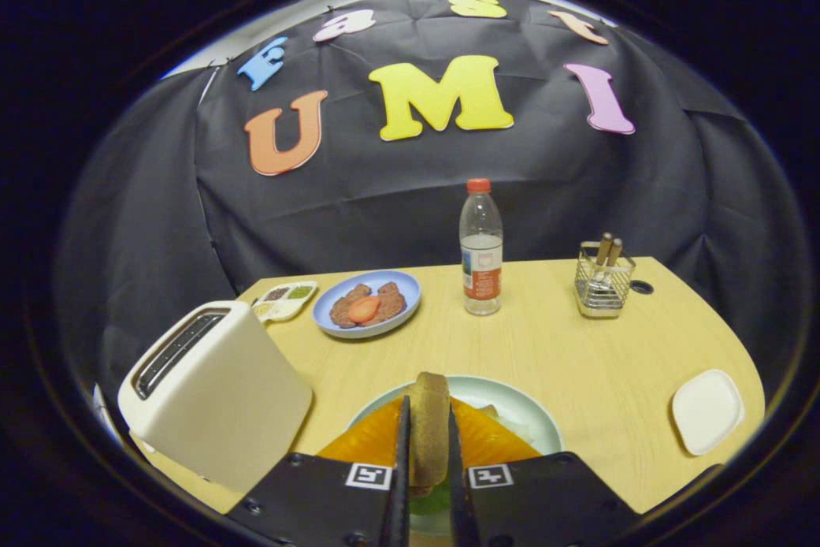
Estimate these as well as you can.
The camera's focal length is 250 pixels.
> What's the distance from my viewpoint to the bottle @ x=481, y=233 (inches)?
13.6 inches.
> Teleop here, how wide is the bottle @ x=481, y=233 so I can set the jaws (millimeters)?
60 millimeters.
